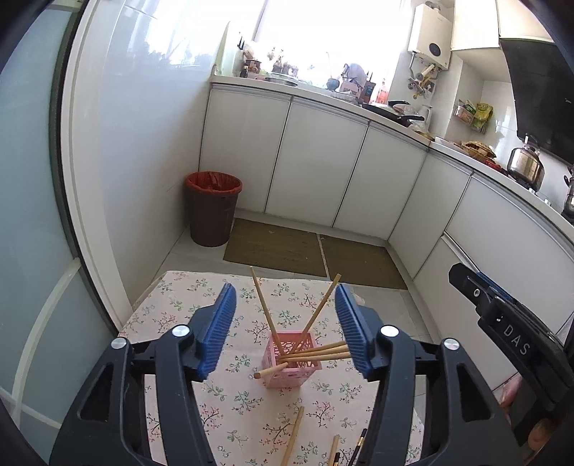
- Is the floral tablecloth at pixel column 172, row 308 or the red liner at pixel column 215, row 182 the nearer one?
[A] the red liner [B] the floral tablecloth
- B
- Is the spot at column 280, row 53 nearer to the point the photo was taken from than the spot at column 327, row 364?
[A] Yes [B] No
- B
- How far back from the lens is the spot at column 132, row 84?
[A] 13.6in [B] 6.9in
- A
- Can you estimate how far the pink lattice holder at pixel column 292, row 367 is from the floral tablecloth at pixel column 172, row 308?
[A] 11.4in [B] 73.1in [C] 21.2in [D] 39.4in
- A
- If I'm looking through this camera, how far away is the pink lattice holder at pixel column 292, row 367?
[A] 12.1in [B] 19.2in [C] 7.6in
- A
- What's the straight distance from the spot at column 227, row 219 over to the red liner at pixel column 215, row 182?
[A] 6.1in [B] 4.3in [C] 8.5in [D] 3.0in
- C
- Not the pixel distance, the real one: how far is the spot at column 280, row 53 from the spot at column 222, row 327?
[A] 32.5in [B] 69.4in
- B
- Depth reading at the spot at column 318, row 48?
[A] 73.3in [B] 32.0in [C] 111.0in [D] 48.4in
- D
